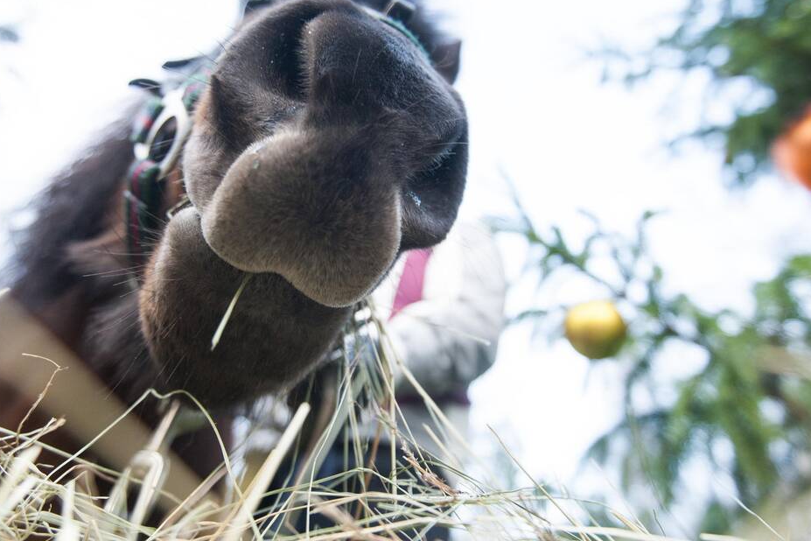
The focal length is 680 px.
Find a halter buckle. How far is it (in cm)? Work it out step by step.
Location: (161, 125)
Edge pixels: (158, 179), (182, 87)
Span in pixels = √((182 - 158)² + (179 - 87)²) = 95 px
Real span ≈ 6.0 cm
Distance = focal length × real span / span in pixels = 680 × 6.0 / 95 = 42.9 cm
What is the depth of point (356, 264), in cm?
28.9
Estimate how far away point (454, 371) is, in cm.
61.2
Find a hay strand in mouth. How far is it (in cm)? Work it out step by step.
Location: (228, 312)
Edge pixels: (211, 349), (248, 274)
Span in pixels = √((248 - 211)² + (349 - 274)²) = 84 px
Real span ≈ 3.7 cm
Distance = focal length × real span / span in pixels = 680 × 3.7 / 84 = 30.0 cm
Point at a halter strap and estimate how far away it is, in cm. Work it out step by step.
Location: (157, 156)
Edge pixels: (132, 254), (193, 73)
Span in pixels = √((193 - 132)² + (254 - 73)²) = 191 px
Real span ≈ 12.0 cm
Distance = focal length × real span / span in pixels = 680 × 12.0 / 191 = 42.7 cm
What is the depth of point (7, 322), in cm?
46.2
